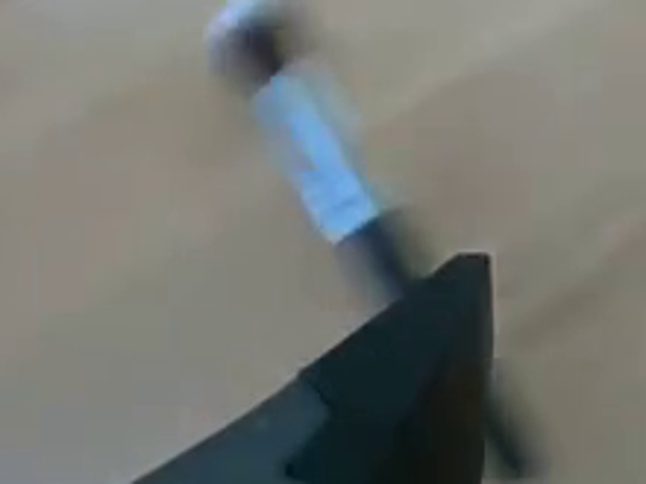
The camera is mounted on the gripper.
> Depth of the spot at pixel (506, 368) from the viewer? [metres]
0.232m
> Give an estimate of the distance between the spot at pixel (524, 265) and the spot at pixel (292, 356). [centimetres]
6.0cm
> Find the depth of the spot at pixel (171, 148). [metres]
0.259m
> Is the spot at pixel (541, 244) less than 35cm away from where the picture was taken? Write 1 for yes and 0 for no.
1
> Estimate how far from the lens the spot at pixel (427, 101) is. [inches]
9.9in
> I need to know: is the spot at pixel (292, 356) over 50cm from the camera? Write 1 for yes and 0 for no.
0
